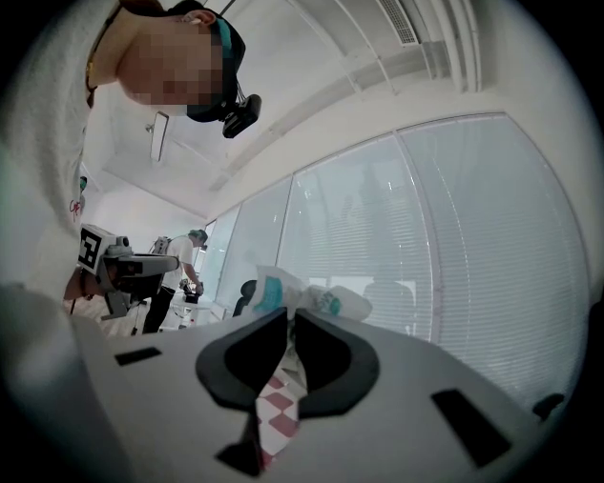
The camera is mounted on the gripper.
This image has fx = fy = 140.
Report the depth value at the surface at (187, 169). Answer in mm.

2638 mm

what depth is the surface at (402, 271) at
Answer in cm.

67.0 cm

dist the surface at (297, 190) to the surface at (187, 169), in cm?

317.3 cm

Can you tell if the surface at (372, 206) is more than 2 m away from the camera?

no

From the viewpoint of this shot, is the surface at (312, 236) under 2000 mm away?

yes

